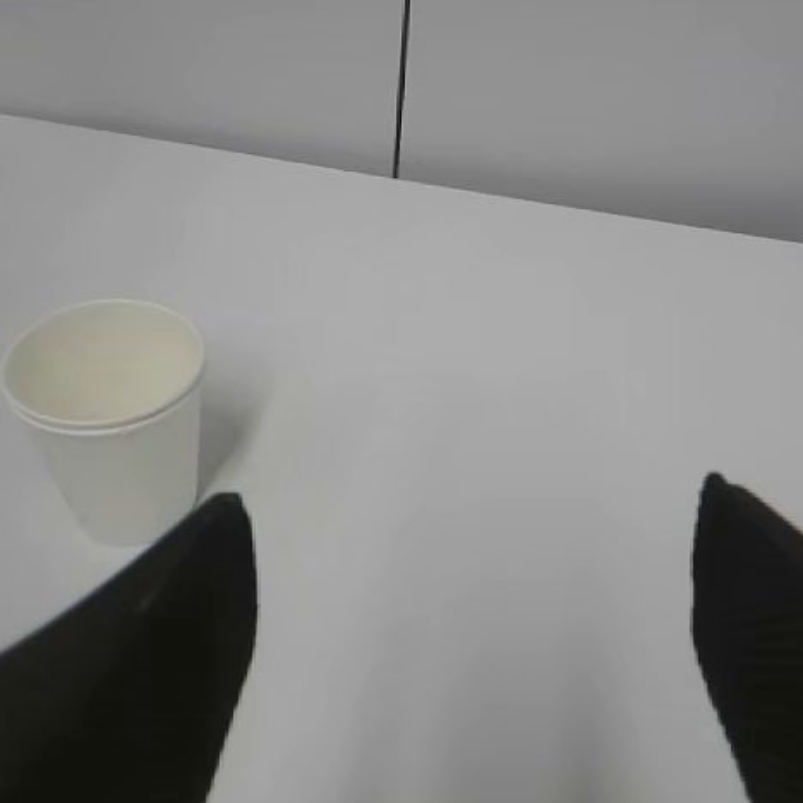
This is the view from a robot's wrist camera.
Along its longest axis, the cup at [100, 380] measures 106 mm.
